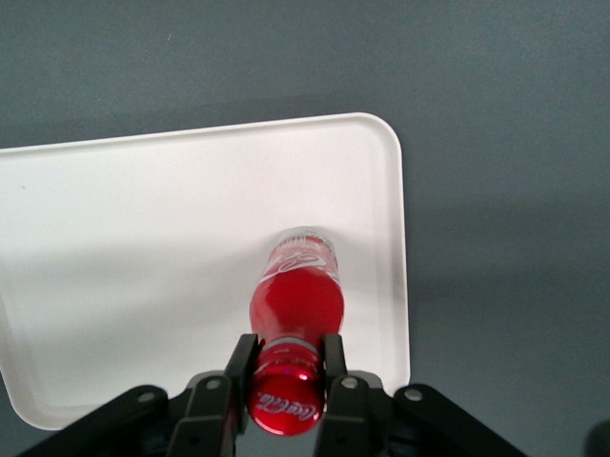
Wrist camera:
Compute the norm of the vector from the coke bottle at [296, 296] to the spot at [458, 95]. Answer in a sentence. A string stretched from the coke bottle at [296, 296] to the spot at [458, 95] would measure 8.6 inches.
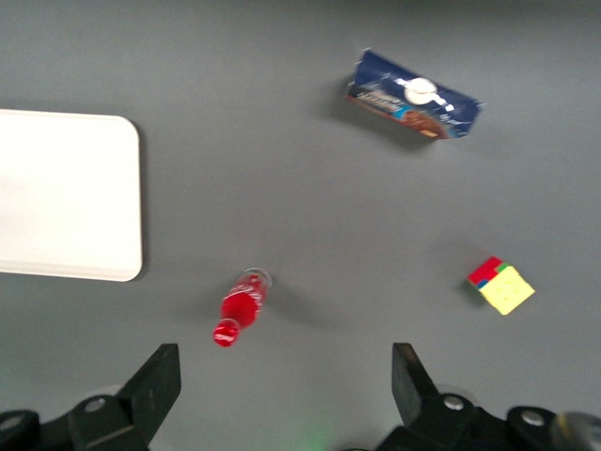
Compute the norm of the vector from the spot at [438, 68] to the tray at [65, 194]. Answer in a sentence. A string stretched from the spot at [438, 68] to the tray at [65, 194] would measure 24.3 inches.
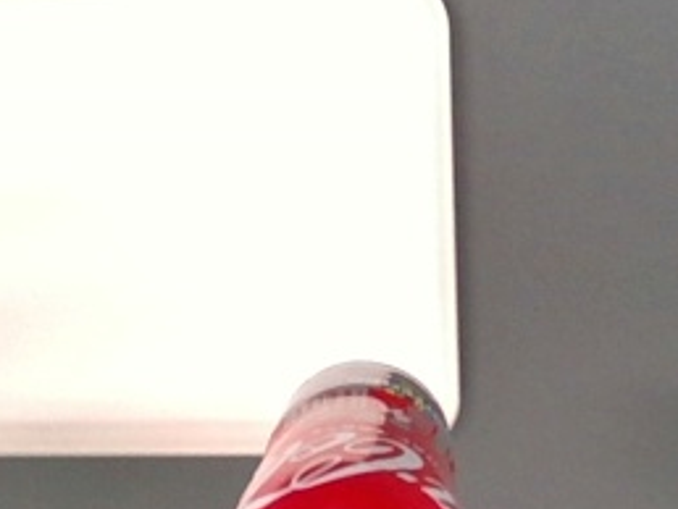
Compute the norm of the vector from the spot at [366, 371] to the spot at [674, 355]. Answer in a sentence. A string stretched from the spot at [366, 371] to the spot at [674, 355] would measure 12.3 inches.
